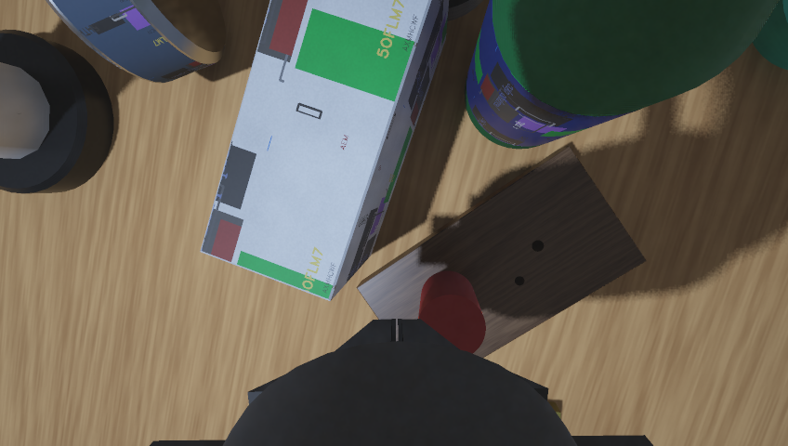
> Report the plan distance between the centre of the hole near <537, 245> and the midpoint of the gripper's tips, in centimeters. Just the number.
6.8
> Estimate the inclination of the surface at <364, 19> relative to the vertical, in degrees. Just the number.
90
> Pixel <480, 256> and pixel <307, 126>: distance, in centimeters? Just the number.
11.1
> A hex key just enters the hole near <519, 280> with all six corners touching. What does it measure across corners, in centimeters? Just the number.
0.5
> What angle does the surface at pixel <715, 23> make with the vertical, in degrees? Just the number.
28
